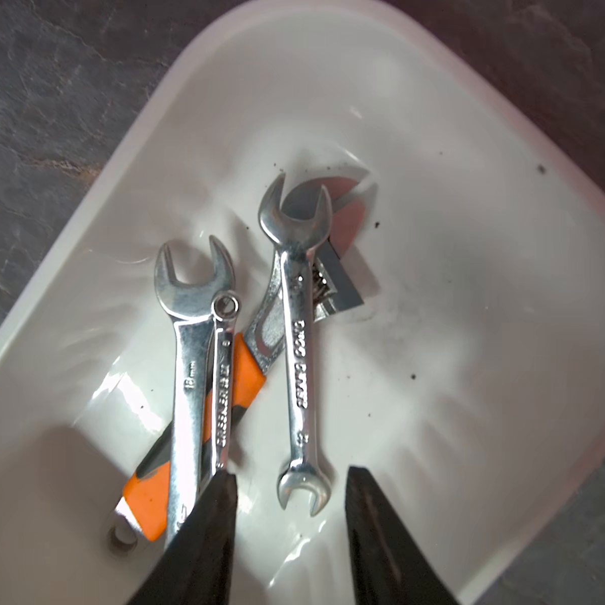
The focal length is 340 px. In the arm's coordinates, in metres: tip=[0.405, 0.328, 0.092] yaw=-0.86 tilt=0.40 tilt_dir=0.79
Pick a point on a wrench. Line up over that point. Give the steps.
Wrench: pixel (297, 236)
Spot straight below the gripper: (293, 400)
Gap right in the image ≈ 0.002 m
Gap up in the image ≈ 0.073 m
Image right, in the arm's axes = (cos(yaw), sin(yaw)) = (cos(-0.86), sin(-0.86)) = (0.652, -0.758)
Image up, in the arm's axes = (-sin(yaw), cos(yaw)) = (0.758, 0.652)
Move = gap right * image right + gap up * image up = 0.002 * (0.652, -0.758) + 0.073 * (0.758, 0.652) = (0.057, 0.046) m
Goal = tip + move = (0.405, 0.328) + (0.057, 0.046) = (0.462, 0.374) m
Distance to move = sqrt(0.057^2 + 0.046^2) = 0.073 m
Lined up already (within 0.02 m)? 0.073 >= 0.02, so no
